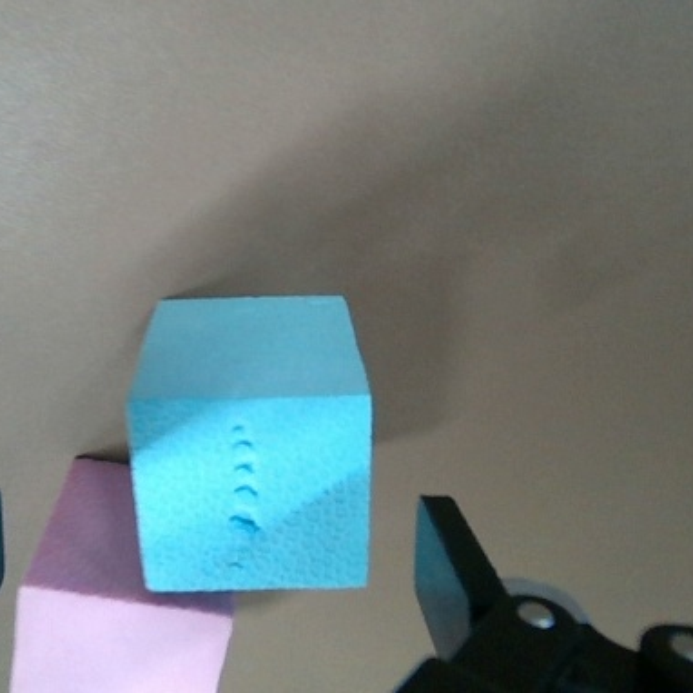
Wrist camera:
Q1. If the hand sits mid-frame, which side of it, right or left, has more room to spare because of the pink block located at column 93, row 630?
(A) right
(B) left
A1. A

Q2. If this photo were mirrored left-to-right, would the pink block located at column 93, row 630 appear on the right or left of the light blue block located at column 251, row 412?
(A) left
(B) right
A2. B

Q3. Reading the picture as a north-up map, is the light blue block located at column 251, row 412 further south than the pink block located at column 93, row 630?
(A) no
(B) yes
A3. A

